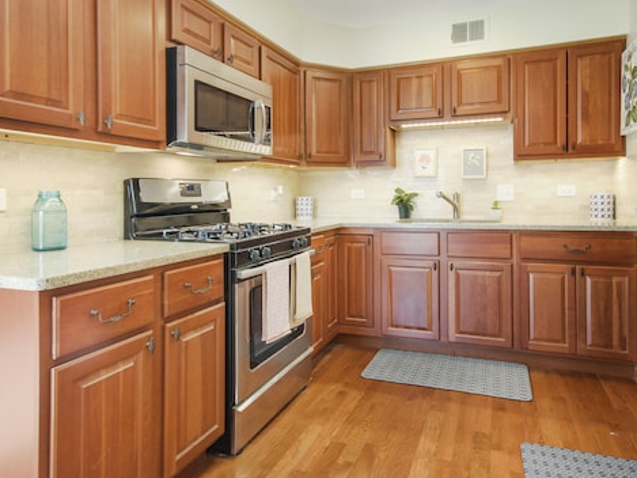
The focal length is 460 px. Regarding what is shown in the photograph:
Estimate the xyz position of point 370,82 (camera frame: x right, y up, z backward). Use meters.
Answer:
(0.41, 1.24, -3.62)

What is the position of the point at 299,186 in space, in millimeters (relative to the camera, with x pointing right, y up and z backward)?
(-164, 467, -4129)

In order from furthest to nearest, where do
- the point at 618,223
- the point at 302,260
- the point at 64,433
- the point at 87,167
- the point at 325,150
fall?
the point at 325,150, the point at 618,223, the point at 302,260, the point at 87,167, the point at 64,433

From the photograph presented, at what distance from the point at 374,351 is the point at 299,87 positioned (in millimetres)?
2037

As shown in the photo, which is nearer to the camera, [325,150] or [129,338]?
[129,338]

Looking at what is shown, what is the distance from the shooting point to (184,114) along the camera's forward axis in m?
2.15

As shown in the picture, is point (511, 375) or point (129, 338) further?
point (511, 375)

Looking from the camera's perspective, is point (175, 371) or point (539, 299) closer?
point (175, 371)

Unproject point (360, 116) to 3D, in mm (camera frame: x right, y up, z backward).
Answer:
(339, 981, -3665)

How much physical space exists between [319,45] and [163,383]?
2.81 metres

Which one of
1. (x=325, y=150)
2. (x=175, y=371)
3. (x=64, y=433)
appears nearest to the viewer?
(x=64, y=433)

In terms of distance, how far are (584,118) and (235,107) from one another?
7.51ft

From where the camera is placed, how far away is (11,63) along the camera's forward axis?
4.83ft

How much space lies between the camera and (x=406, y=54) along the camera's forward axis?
11.5 feet

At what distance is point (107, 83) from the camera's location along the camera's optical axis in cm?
183

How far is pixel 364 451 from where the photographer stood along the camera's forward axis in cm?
206

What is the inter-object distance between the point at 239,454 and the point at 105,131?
1.45 m

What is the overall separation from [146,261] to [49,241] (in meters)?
0.55

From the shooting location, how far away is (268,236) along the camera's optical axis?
2.24 metres

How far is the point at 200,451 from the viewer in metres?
1.86

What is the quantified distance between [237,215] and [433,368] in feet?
5.42

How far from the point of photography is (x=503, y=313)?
3039 millimetres

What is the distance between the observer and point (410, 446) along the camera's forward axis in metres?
2.09
